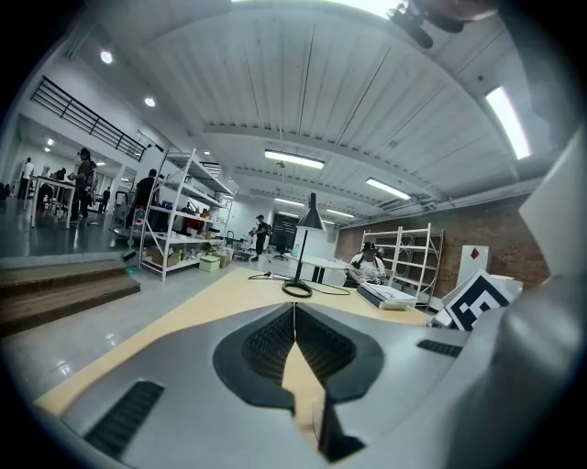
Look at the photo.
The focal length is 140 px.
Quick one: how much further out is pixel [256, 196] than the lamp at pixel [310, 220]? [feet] Roughly 14.0 ft.
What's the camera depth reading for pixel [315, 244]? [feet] Roughly 17.7 ft.
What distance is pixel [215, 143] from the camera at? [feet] Roughly 9.2 ft.
